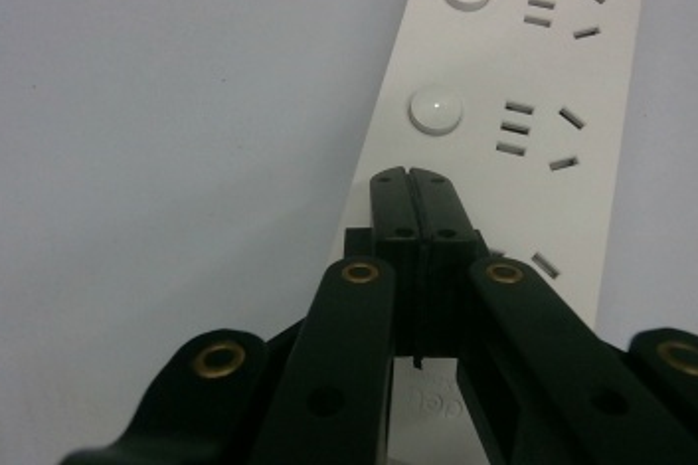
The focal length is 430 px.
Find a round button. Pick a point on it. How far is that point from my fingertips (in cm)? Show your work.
Where the fingertips would meet: at (416, 235), depth ≈ 11.2 cm
Round button: at (437, 103), depth ≈ 10.7 cm
Forward = object depth - fingertip depth = 10.7 - 11.2 = -0.5 cm
Right of the fingertips ≈ 0.5 cm
Down from the fingertips ≈ -3.3 cm
Total distance = sqrt(forward^2 + right^2 + down^2) = sqrt((-0.5)^2 + 0.5^2 + (-3.3)^2) = 3.4 cm
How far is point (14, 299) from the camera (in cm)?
14.1
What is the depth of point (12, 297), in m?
0.141
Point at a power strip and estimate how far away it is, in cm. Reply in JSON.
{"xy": [499, 113], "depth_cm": 10.8}
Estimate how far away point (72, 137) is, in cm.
15.6
